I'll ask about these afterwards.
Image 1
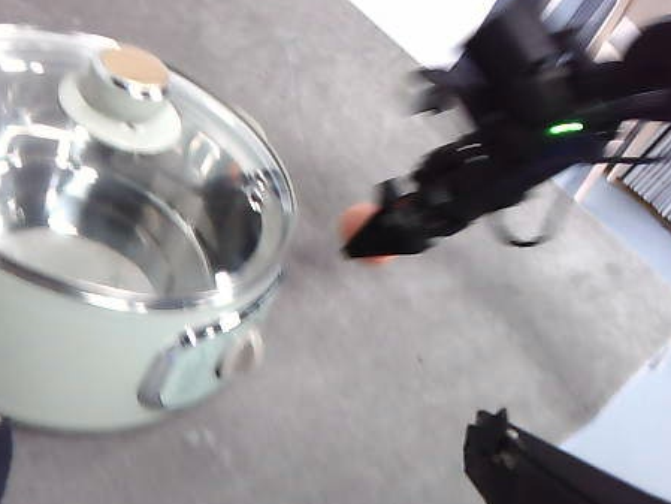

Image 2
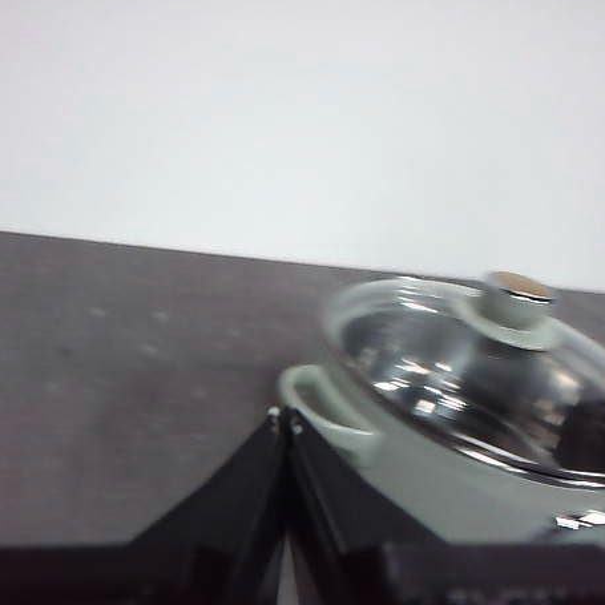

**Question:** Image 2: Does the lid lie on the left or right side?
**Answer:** right

